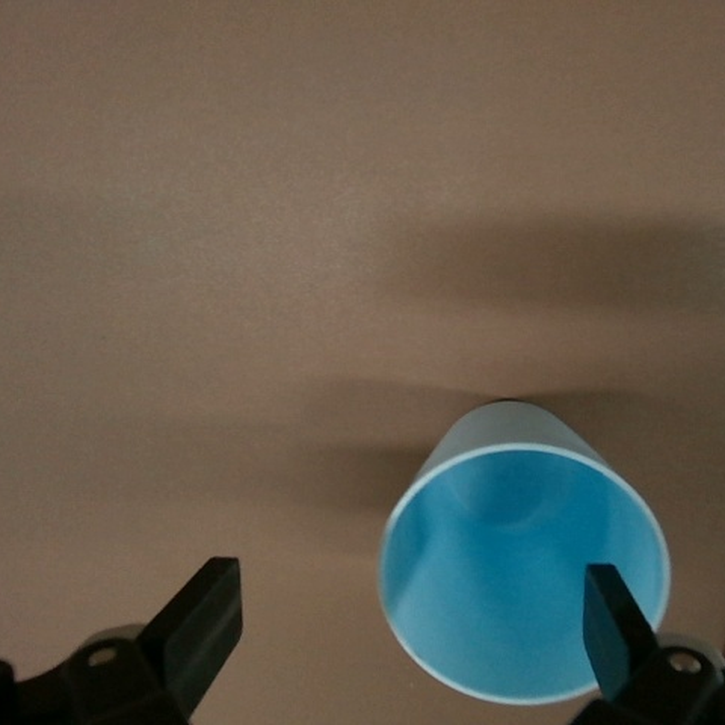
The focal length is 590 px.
Can you tell me which way the gripper should slide sideways to line up with the blue cup at column 497, row 529?
right
do the fingertips undershoot the blue cup at column 497, row 529 when the gripper goes 5cm forward?
yes
